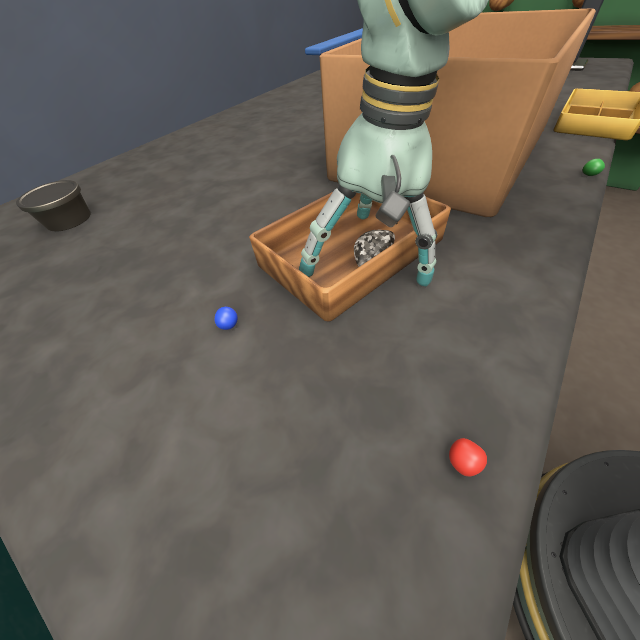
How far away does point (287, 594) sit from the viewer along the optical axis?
19.3 centimetres

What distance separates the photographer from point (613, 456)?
2.192ft

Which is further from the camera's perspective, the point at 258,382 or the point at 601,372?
the point at 601,372

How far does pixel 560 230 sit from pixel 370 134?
331 millimetres

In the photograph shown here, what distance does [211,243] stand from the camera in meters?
0.46

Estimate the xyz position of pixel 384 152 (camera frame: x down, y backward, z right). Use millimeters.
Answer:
(-141, -250, 54)

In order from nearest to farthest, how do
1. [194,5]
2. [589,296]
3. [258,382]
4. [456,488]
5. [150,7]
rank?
[456,488], [258,382], [150,7], [194,5], [589,296]

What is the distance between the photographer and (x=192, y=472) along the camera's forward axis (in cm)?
24.6

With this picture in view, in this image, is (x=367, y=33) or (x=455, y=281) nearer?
(x=367, y=33)

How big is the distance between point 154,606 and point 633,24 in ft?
8.33

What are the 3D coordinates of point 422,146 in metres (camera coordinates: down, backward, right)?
(-0.152, -0.260, 0.090)

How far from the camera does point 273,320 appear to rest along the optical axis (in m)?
0.35

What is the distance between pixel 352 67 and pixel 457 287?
13.17 inches

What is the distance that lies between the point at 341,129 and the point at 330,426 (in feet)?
1.49

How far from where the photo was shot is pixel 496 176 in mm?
396

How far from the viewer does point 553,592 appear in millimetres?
538

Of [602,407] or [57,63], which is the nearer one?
[57,63]

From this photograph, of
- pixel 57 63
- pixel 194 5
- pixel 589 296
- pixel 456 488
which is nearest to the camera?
pixel 456 488

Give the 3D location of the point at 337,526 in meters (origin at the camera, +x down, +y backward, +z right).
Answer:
(0.149, -0.214, 0.013)

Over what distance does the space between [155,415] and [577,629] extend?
0.77 m

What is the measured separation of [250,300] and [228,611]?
10.99 inches

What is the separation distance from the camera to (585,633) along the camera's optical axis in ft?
1.65

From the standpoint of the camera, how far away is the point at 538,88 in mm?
320
